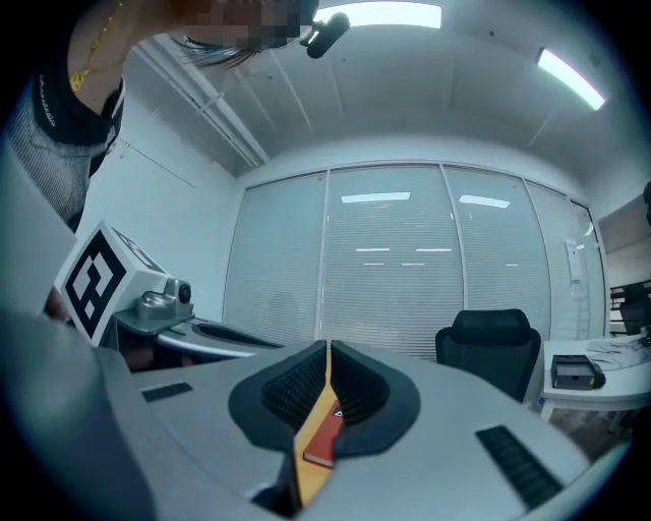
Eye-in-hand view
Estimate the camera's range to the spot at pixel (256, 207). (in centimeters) 156.8 cm
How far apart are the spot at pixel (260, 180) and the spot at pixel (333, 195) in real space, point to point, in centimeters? 97.7 cm
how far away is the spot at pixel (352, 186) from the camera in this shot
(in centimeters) 129.5 cm
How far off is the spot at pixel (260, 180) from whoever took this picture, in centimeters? 163.1 cm
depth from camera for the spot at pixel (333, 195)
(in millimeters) 1327 mm
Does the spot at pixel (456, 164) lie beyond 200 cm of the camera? No
